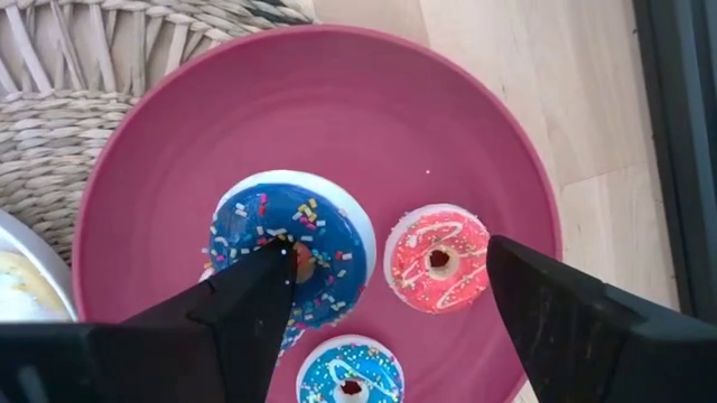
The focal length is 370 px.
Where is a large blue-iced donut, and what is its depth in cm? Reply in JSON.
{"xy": [319, 241], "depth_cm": 9.8}
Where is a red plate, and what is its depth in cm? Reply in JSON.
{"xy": [336, 101], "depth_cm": 15.5}
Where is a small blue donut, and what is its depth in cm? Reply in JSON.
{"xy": [347, 381], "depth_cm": 16.0}
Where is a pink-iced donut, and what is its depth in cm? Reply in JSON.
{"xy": [438, 260], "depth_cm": 15.9}
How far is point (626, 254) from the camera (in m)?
0.19
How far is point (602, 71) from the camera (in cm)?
17.8
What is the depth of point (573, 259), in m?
0.19
